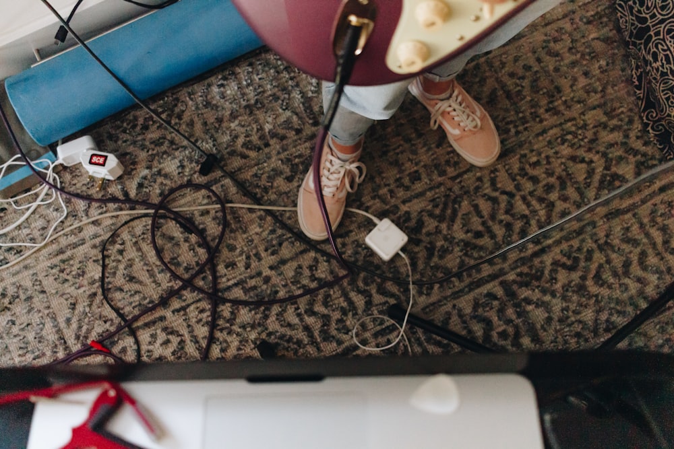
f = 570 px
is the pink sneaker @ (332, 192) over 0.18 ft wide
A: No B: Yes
B: Yes
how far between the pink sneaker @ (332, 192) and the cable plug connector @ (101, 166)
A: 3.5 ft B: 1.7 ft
B: 1.7 ft
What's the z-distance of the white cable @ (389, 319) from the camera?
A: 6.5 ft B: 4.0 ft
B: 4.0 ft
